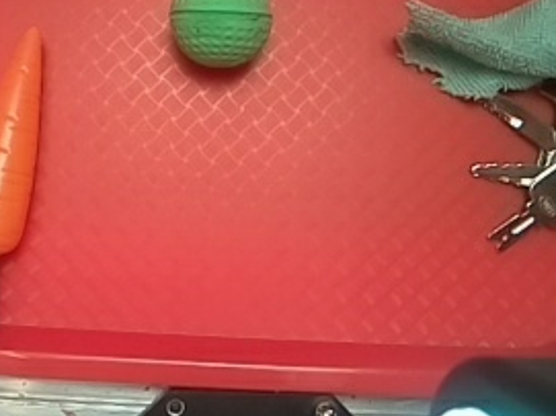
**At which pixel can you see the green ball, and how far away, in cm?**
<220, 17>, 27.4 cm

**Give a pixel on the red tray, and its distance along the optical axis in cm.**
<138, 345>, 28.1 cm

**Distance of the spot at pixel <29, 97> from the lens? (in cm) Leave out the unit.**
27.4

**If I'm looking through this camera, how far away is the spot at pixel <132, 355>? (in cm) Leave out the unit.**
27.4

